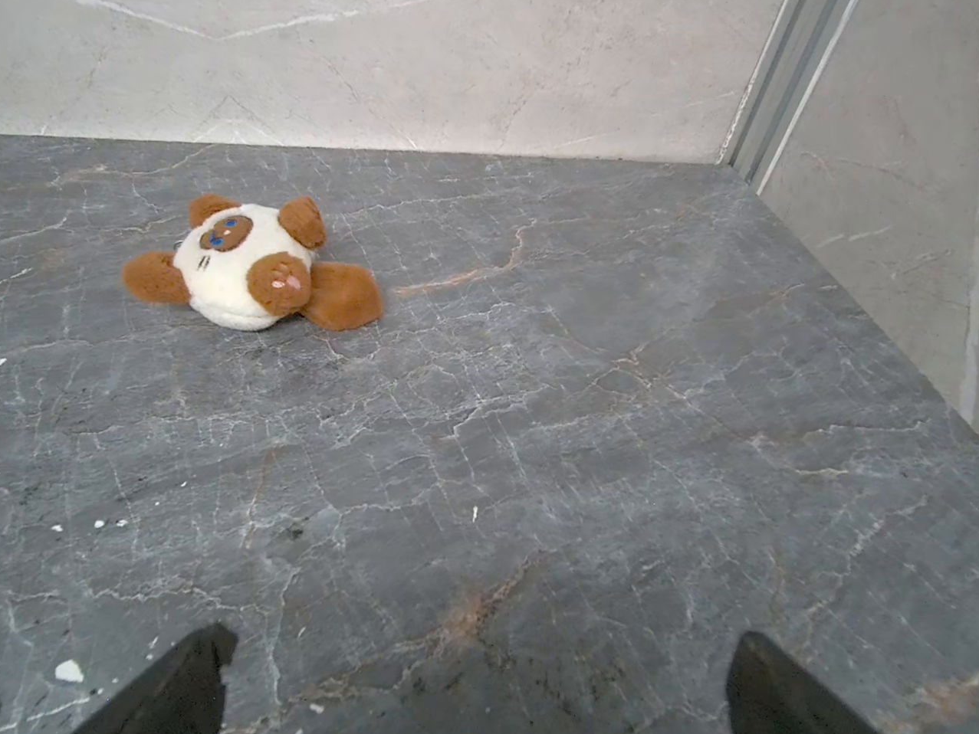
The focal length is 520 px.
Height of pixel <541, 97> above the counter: 1.4in.
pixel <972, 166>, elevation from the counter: 2.8in.
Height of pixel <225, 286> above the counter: 1.1in.
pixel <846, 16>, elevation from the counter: 4.3in.
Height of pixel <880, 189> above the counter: 1.5in.
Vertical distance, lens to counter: 7.1in.
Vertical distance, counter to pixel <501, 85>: 1.6in.
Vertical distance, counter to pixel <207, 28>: 2.5in.
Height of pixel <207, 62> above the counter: 1.7in.
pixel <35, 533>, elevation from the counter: 0.0in.
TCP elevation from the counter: 3.1in.
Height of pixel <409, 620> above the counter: 0.0in.
